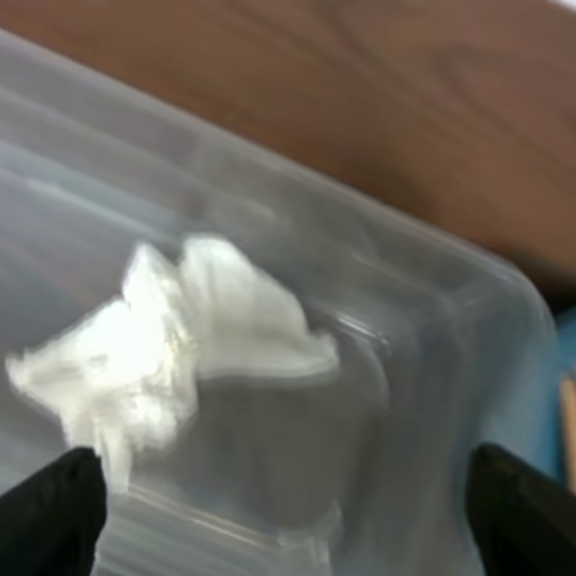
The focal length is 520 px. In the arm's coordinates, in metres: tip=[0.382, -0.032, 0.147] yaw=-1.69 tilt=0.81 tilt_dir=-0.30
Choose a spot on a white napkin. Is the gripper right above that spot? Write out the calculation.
White napkin: at (204, 322)
Going straight down, the gripper lands at: (214, 472)
Gap right in the picture: about -0.009 m
Gap up in the picture: about 0.062 m
Picture right, in the arm's axes = (cos(yaw), sin(yaw)) = (cos(-1.69), sin(-1.69)) = (-0.119, -0.993)
Picture up, in the arm's axes = (-sin(yaw), cos(yaw)) = (0.993, -0.119)
Move = gap right * picture right + gap up * picture up = -0.009 * (-0.119, -0.993) + 0.062 * (0.993, -0.119) = (0.063, 0.002) m
Goal = tip + move = (0.382, -0.032) + (0.063, 0.002) = (0.445, -0.030) m
Length of the move = sqrt(0.063^2 + 0.002^2) = 0.063 m
Lined up (within 0.02 m)? 0.063 >= 0.02, so no
